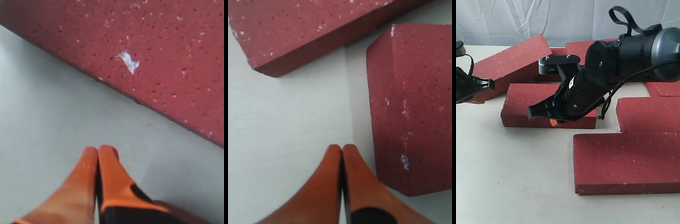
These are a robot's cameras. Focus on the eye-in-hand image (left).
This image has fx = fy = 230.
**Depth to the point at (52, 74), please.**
~211 millimeters

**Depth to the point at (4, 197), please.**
~214 millimeters

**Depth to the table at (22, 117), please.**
~214 millimeters

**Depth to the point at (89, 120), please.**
~203 millimeters

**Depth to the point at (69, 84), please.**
~208 millimeters

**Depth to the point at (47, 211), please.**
~64 millimeters

